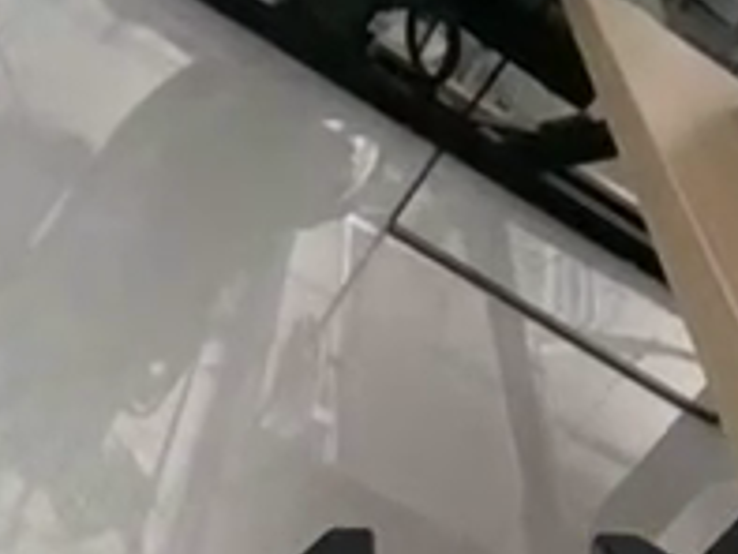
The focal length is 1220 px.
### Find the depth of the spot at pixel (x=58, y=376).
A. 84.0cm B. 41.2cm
B

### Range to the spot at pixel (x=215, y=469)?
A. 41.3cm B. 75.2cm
A

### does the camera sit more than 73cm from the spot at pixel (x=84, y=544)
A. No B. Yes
A

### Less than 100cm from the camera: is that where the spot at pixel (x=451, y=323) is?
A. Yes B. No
A

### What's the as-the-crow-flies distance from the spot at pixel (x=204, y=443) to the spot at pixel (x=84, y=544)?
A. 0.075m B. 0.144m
A

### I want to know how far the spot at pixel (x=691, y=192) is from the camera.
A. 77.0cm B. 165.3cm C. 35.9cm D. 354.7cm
C

